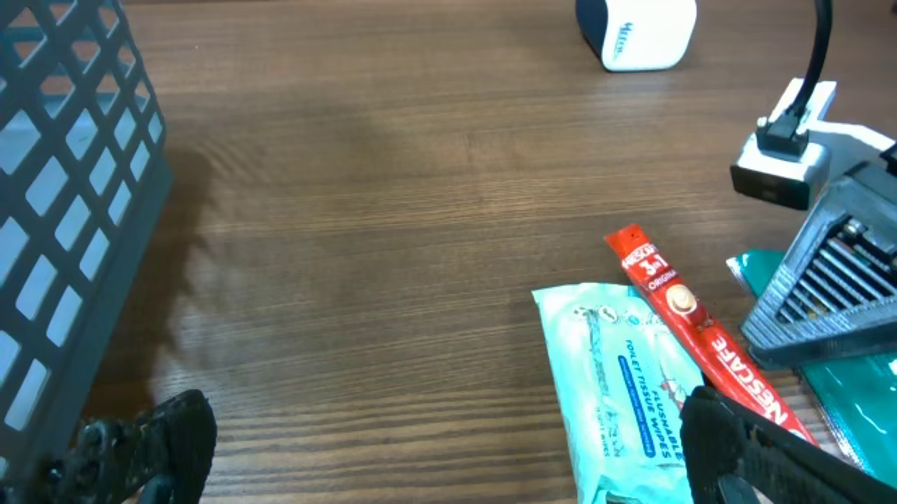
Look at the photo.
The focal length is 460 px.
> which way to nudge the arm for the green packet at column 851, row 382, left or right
Right.
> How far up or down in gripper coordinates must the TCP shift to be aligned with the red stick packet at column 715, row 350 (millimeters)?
Down by 68 millimetres.
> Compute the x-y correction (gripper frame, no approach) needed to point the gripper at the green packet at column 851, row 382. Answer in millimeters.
Right by 207 millimetres / down by 89 millimetres.
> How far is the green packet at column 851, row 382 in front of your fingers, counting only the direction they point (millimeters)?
108 millimetres.
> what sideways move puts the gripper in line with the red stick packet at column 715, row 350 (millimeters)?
Right by 131 millimetres.
